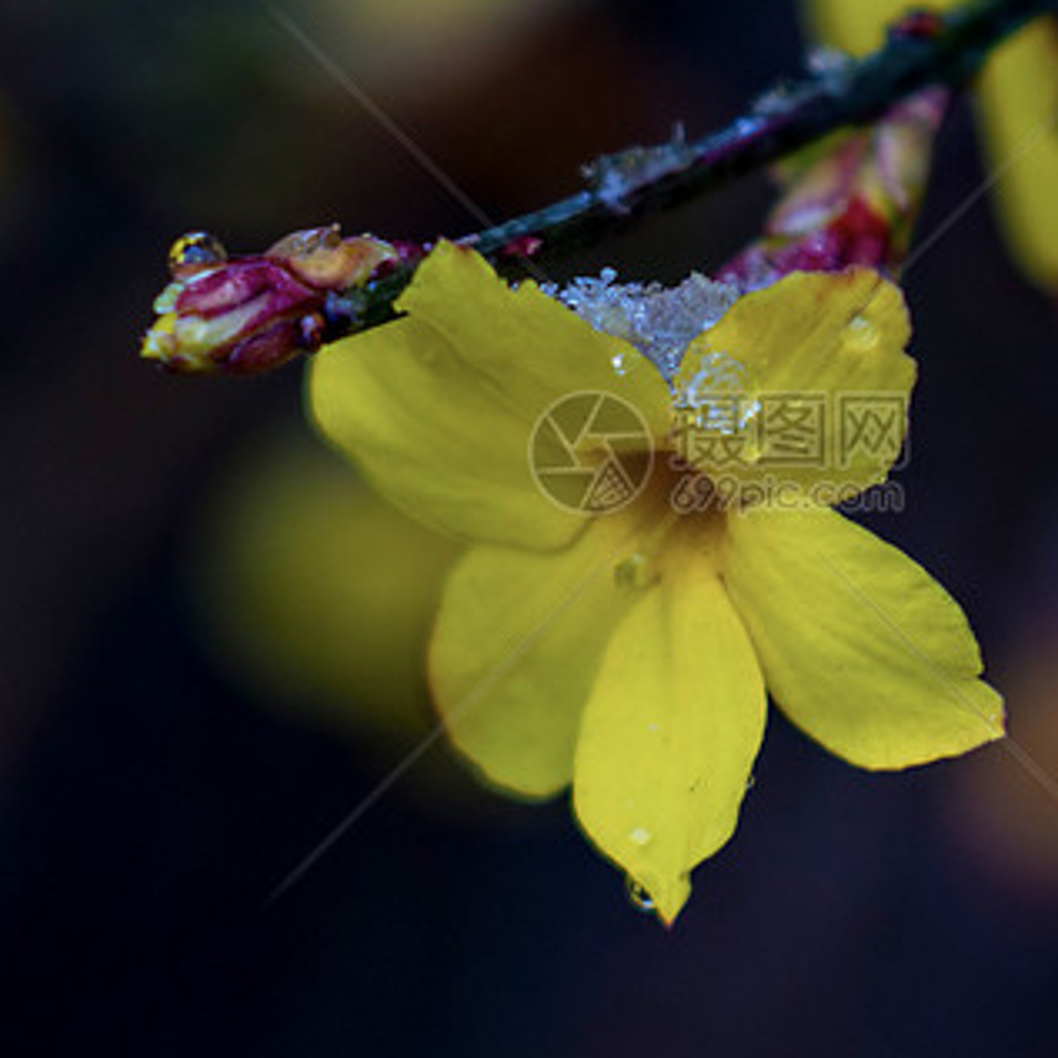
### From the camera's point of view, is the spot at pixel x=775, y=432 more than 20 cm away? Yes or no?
No.

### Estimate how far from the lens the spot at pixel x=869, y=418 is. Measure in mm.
Looks like 70 mm.

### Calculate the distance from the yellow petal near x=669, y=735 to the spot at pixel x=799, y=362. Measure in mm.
Roughly 14 mm in a straight line.

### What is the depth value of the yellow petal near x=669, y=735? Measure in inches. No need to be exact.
I'd say 3 in.

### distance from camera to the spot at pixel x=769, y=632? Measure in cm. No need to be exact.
The camera is 7 cm from the spot at pixel x=769, y=632.

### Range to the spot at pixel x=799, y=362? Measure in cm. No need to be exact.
I'd say 7 cm.

